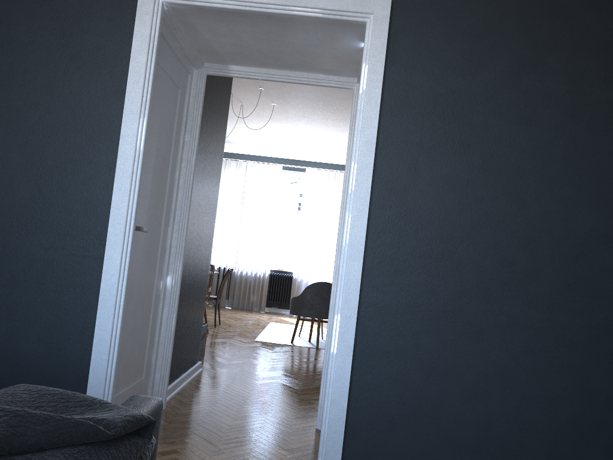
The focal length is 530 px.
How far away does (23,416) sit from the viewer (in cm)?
104

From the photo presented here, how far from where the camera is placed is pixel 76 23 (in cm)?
251

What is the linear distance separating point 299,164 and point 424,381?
809 cm

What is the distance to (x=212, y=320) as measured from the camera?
7.93 m

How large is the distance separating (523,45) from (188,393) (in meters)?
3.03

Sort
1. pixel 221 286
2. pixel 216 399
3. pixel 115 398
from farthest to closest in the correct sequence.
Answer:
pixel 221 286 → pixel 216 399 → pixel 115 398

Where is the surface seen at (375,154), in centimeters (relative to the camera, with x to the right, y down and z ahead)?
(32, -38, 244)

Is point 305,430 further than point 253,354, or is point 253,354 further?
point 253,354

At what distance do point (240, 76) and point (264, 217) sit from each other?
6.52 m

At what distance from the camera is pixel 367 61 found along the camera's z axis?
2.45 metres

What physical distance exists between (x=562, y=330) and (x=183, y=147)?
2.39 m

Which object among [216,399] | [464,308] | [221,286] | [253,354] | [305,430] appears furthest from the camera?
[221,286]

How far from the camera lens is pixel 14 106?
2503mm

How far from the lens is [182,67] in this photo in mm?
3235

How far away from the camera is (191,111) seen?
3403 mm

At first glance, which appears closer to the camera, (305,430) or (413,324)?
(413,324)

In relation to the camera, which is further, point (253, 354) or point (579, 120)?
point (253, 354)

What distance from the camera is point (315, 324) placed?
889 cm

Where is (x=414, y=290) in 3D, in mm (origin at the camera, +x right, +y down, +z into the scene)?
(490, 237, 2408)

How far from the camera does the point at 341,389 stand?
237 cm

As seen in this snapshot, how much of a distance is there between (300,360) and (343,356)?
3259mm

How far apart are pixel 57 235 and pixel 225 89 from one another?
2.34m

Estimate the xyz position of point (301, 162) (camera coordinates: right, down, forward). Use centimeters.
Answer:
(-10, -147, 1018)
